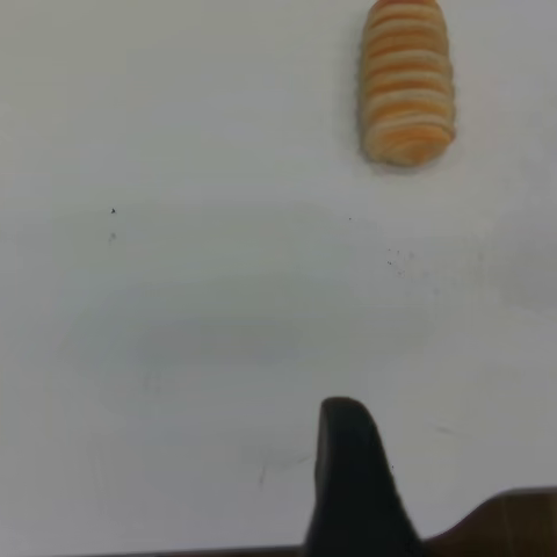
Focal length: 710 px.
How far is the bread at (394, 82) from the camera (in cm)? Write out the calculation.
Physical span ≈ 6.2 cm
Edges: (360, 82), (451, 82)
Apparent span = 451 − 360 = 91 px
Depth = focal length × physical span ÷ apparent span = 710 × 6.2 ÷ 91 = 48.4 cm
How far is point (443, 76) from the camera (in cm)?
49.3
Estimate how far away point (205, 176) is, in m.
0.50
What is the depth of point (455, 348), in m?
0.44
